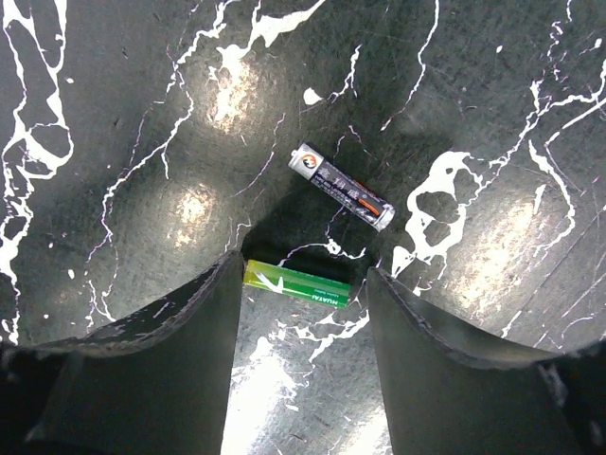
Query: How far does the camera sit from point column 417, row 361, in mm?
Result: ~83 millimeters
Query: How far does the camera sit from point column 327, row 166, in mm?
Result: ~132 millimeters
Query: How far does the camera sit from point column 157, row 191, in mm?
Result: ~151 millimeters
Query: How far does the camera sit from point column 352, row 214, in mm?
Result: ~145 millimeters
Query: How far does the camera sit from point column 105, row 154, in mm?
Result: ~148 millimeters
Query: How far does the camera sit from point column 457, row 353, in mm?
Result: ~67 millimeters
